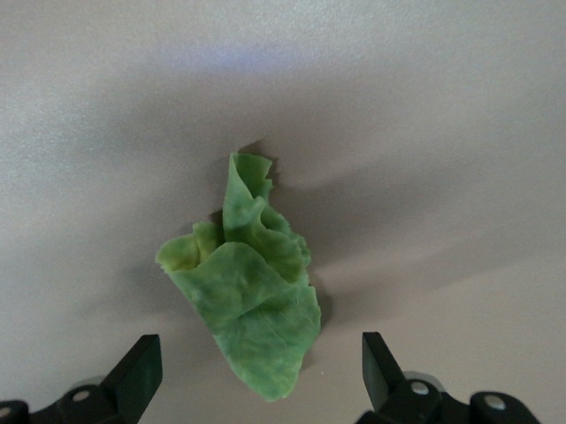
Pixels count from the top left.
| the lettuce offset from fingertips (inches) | left by 0.3, up by 1.5, back by 0.5 |
